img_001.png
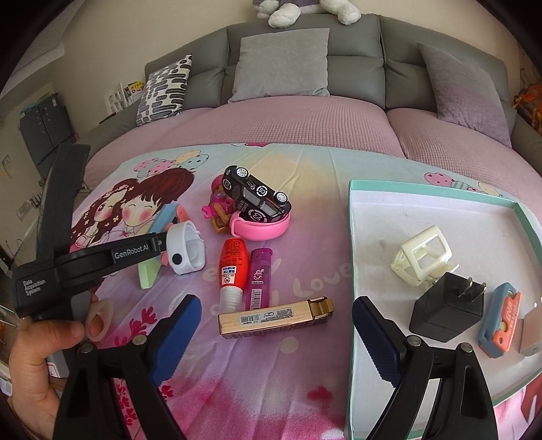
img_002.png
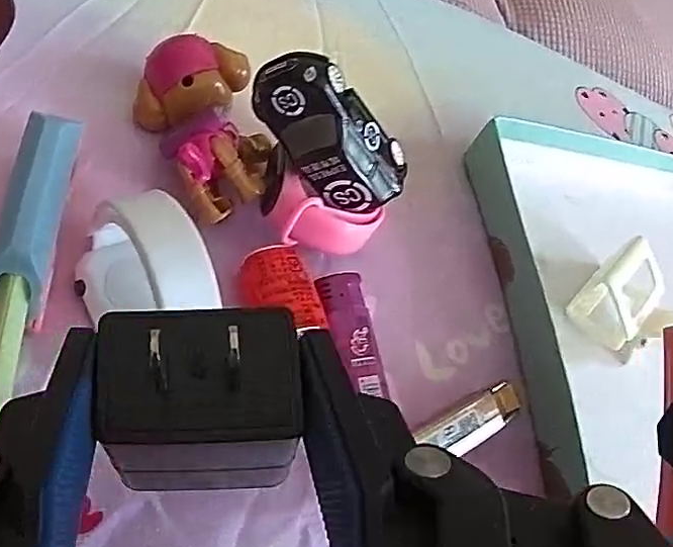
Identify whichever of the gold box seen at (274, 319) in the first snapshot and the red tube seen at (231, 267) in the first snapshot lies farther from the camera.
My answer is the red tube.

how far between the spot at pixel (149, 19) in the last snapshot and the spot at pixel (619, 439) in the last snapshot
29.9 cm or so.

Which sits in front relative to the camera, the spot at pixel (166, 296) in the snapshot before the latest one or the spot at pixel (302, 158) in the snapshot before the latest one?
The spot at pixel (166, 296) in the snapshot before the latest one sits closer.

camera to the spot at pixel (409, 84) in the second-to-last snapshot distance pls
Depth: 52.6 cm.

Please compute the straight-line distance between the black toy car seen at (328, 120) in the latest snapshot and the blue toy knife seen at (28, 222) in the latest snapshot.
Close to 10.5 cm.

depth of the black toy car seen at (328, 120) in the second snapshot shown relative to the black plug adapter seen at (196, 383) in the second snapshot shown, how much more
About 10.1 cm.

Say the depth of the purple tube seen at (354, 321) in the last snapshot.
23.1 cm.

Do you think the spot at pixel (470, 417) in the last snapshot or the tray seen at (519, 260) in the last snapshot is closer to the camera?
The spot at pixel (470, 417) in the last snapshot is nearer.

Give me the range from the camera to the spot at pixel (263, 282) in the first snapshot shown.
Maybe 17.1 cm.

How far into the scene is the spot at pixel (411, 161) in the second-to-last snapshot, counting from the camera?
Roughly 27.9 cm from the viewpoint.

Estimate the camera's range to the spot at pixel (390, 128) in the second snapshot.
Depth: 30.1 cm.

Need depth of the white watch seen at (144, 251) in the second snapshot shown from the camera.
Its depth is about 16.9 cm.

